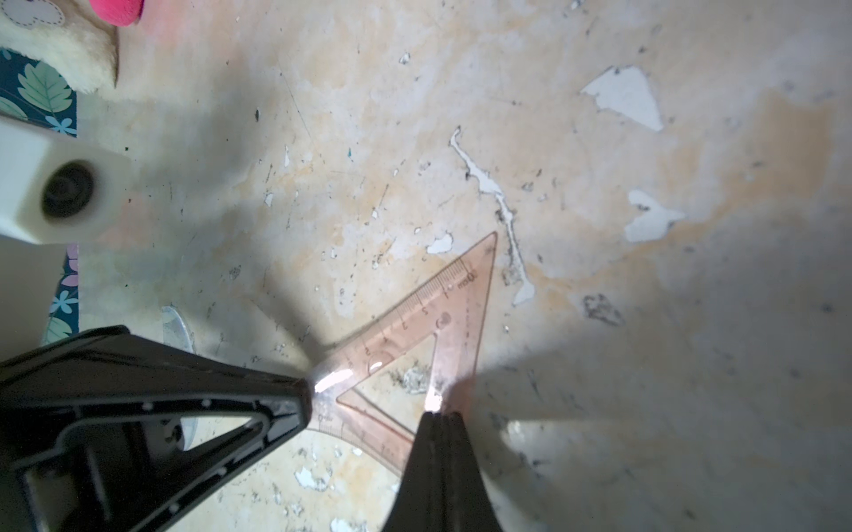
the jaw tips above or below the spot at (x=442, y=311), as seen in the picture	below
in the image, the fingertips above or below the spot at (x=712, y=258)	below
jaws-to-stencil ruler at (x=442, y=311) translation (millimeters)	1 to the right, 30 up, 18 forward
